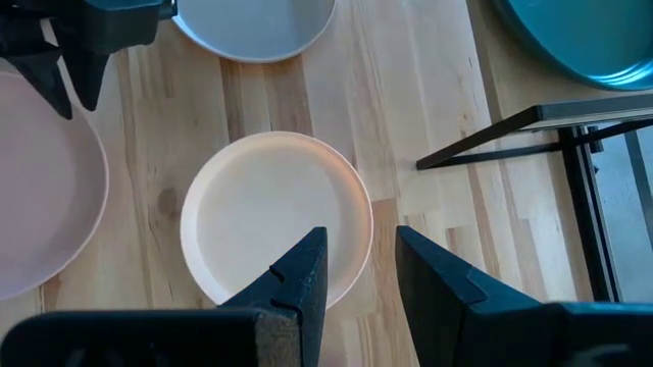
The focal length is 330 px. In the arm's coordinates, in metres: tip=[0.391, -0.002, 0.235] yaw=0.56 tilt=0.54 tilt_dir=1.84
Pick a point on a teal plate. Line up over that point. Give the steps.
Teal plate: pixel (588, 35)
Spot straight below the gripper: (303, 238)
Offset right in the picture ≈ 0.208 m
Offset up in the picture ≈ 0.158 m
Picture right, in the arm's axes = (cos(yaw), sin(yaw)) = (cos(0.56), sin(0.56)) = (0.847, 0.531)
Picture up, in the arm's axes = (-sin(yaw), cos(yaw)) = (-0.531, 0.847)
Move = offset right * picture right + offset up * picture up = 0.208 * (0.847, 0.531) + 0.158 * (-0.531, 0.847) = (0.092, 0.244) m
Goal = tip + move = (0.391, -0.002) + (0.092, 0.244) = (0.483, 0.242) m
Distance to move = sqrt(0.092^2 + 0.244^2) = 0.261 m
Already lined up (within 0.02 m)? 0.261 >= 0.02, so no
